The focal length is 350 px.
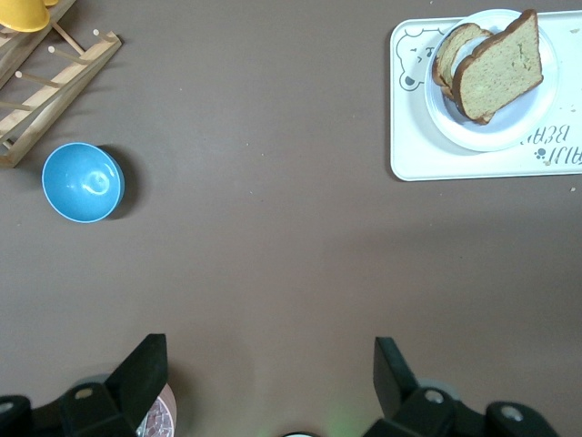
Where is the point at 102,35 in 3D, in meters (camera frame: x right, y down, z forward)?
(-0.314, -0.306, 0.573)

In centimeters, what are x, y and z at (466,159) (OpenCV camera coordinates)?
(30.8, -11.1, 62.3)

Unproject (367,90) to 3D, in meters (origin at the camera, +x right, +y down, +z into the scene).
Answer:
(0.128, -0.229, 0.609)

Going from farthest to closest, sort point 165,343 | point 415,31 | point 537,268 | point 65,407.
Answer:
point 537,268, point 415,31, point 165,343, point 65,407

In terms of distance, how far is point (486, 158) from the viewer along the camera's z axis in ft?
2.04

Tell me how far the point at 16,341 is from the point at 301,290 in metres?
0.58

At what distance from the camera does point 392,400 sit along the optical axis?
0.12m

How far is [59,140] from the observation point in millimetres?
630

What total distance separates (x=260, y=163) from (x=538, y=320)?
60.4 centimetres

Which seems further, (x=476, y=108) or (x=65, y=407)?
(x=476, y=108)

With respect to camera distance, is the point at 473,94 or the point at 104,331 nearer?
the point at 473,94

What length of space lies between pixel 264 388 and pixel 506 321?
48.8 centimetres

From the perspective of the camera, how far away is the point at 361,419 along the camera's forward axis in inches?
28.06

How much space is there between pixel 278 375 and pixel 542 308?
0.52m

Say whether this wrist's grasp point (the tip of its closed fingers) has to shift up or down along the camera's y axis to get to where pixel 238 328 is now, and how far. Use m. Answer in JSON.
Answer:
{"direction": "down", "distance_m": 0.143}

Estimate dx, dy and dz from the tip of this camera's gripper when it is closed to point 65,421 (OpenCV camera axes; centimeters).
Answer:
(-5.1, -0.8, -7.0)

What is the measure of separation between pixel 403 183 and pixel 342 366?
37.3 centimetres

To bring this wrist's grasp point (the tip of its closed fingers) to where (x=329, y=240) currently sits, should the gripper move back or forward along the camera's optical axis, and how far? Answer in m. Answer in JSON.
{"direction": "forward", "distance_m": 0.489}

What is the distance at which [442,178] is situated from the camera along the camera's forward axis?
62.9cm

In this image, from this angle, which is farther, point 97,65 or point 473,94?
point 97,65

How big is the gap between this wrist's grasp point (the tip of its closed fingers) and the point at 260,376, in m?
0.59

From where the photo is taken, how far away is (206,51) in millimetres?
602

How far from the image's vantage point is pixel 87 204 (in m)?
0.63

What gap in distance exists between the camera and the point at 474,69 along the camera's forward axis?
520 mm

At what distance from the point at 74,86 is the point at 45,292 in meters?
0.39

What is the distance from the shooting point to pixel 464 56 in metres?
0.54

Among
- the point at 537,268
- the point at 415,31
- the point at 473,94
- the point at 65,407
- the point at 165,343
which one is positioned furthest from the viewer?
the point at 537,268
